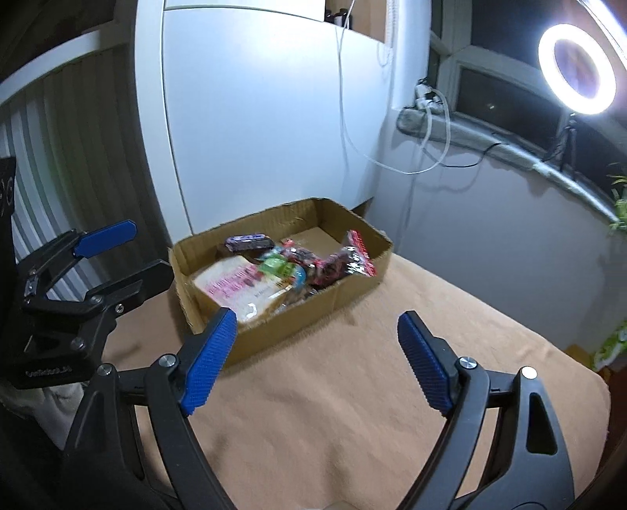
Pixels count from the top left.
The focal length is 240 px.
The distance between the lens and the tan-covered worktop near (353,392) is 8 inches.
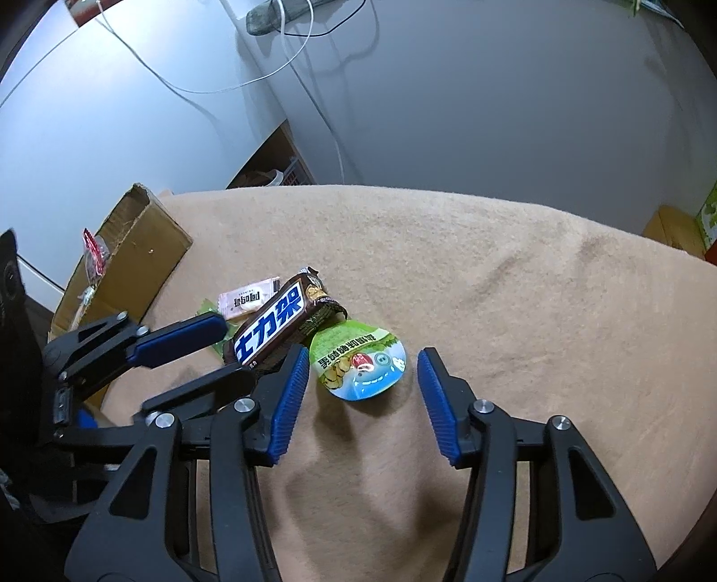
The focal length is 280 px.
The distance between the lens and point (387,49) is 15 inches.
